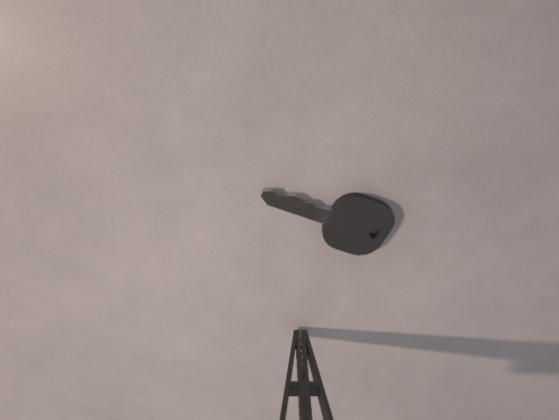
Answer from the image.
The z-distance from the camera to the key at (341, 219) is 101 mm.
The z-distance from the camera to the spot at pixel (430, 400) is 161 mm.
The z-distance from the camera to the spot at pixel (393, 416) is 170 mm.
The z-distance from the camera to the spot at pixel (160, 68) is 82 mm.
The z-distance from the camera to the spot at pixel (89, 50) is 80 mm.
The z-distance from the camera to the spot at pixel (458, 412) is 167 mm.
